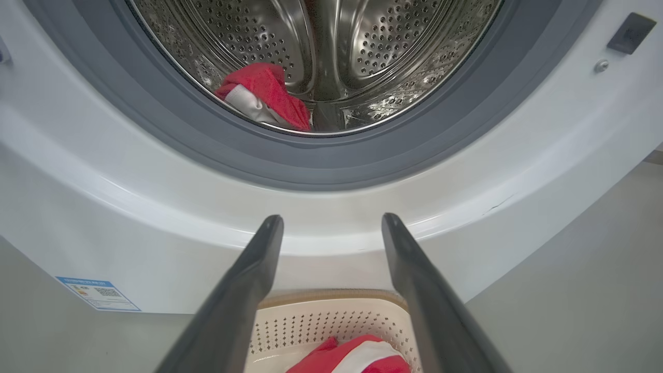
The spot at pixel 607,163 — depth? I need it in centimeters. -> 18.9 centimeters.
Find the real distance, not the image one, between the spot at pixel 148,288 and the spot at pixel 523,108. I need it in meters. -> 0.442 meters.
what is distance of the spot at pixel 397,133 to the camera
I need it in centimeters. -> 22.5 centimeters.
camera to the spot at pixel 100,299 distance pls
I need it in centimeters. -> 34.8 centimeters.
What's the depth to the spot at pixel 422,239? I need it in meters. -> 0.258 meters.
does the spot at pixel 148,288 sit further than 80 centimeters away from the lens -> No.
